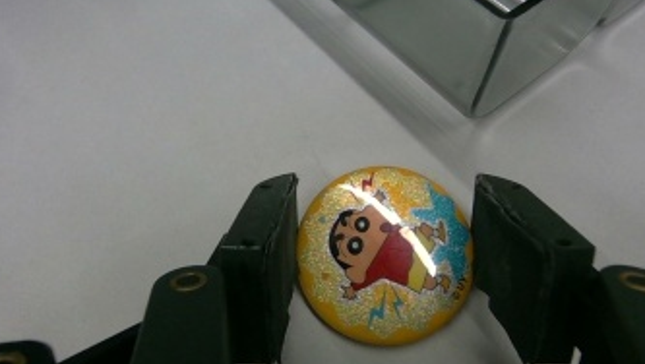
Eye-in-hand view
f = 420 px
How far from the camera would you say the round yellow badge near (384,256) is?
Roughly 8.7 centimetres
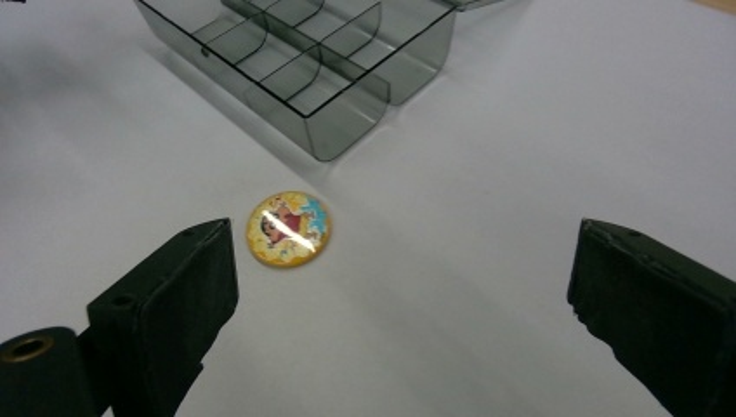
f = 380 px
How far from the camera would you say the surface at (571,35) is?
Roughly 27.2 centimetres
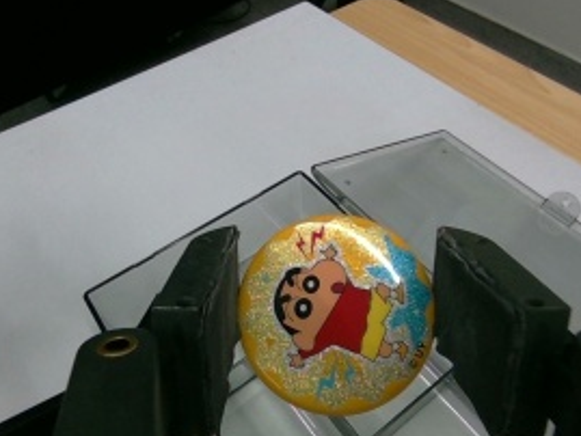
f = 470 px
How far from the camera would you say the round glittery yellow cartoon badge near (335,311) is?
Roughly 8.5 centimetres
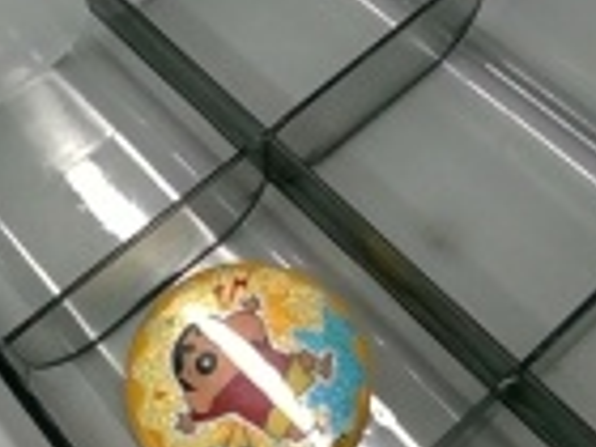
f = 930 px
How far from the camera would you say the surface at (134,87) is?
Roughly 20.1 centimetres
